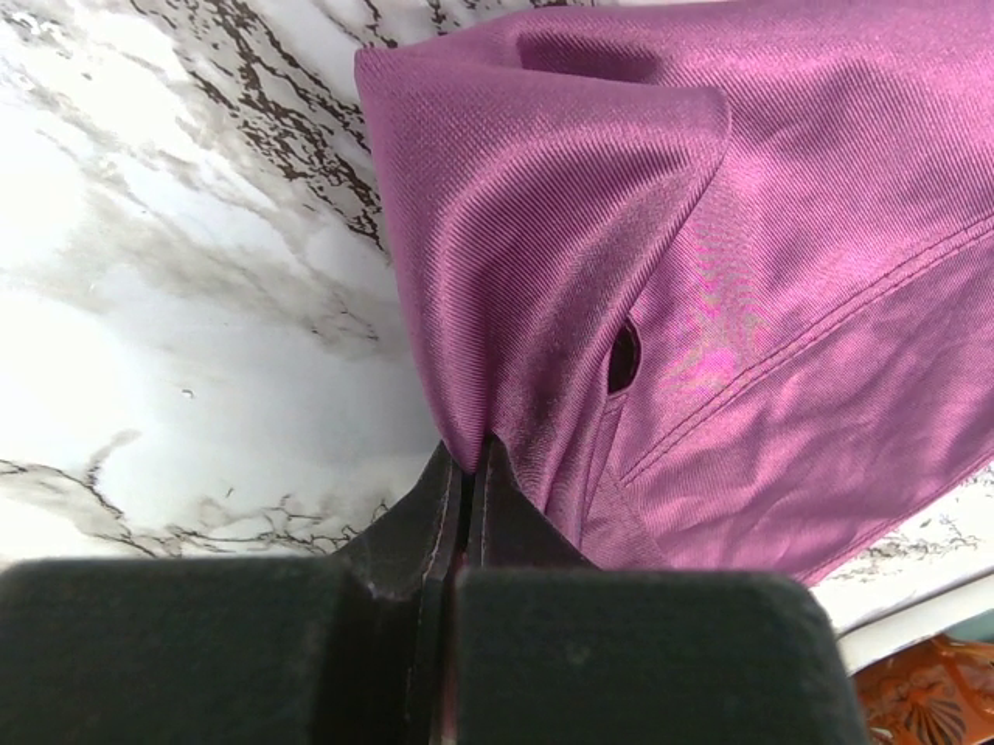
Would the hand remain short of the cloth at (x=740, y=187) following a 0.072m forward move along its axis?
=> No.
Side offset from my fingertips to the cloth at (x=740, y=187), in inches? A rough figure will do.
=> 2 to the right
